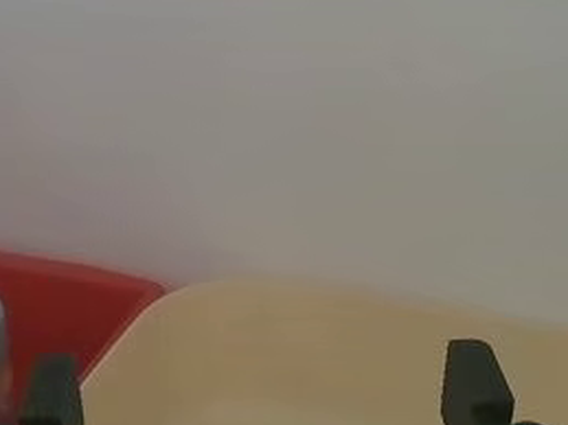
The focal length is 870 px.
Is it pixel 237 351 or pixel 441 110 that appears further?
pixel 237 351

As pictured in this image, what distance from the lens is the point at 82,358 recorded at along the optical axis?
455 millimetres

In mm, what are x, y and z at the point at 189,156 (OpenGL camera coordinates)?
(-48, 28, -433)

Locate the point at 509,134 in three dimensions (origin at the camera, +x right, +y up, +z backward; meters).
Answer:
(0.099, 0.034, -0.386)

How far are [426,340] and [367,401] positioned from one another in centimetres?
4.3

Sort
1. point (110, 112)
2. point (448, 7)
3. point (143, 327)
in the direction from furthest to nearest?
point (110, 112)
point (143, 327)
point (448, 7)

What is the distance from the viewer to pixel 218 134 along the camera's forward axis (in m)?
0.424

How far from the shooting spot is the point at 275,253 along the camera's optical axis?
0.443 metres

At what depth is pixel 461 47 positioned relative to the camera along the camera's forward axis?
375mm

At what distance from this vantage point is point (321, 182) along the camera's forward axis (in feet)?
1.385

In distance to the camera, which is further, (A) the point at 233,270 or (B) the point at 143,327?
(A) the point at 233,270

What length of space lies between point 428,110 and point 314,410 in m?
0.162

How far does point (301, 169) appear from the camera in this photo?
1.384ft

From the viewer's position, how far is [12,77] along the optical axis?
0.439m

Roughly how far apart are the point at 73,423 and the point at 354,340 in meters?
0.280

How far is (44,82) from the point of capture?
43.5 centimetres

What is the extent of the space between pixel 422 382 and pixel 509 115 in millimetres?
140

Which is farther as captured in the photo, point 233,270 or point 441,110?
point 233,270

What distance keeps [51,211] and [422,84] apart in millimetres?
211

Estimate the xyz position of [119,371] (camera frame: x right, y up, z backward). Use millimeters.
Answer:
(-73, -70, -377)

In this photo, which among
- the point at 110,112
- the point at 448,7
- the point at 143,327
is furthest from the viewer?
the point at 110,112

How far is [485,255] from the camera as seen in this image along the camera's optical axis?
0.415m

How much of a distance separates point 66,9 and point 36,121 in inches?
2.53
